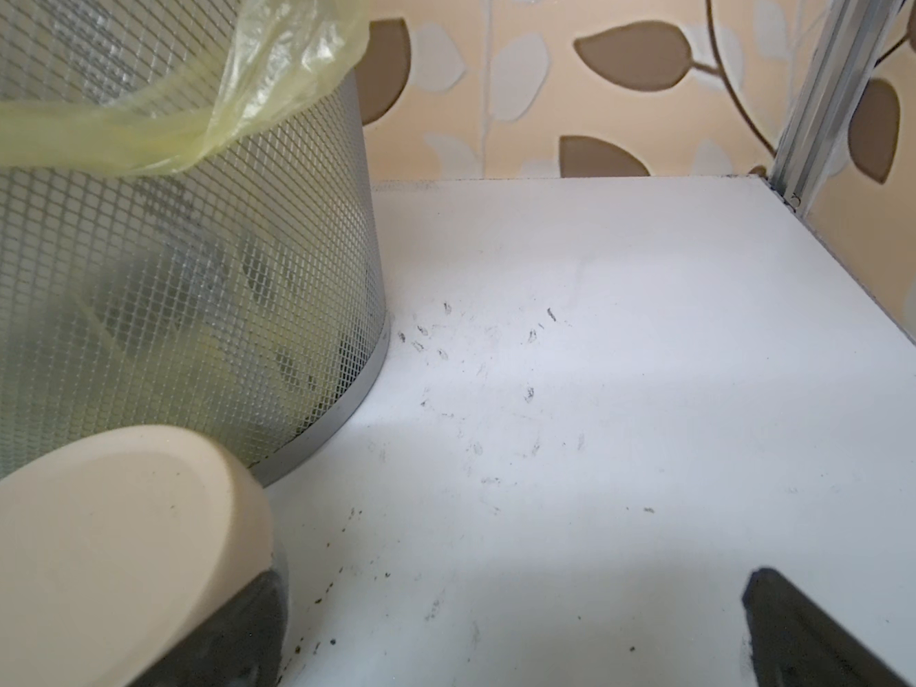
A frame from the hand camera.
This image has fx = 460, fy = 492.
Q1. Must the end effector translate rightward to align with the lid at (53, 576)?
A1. No.

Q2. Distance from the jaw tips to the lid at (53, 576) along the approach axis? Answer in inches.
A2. 0.6 inches ahead.

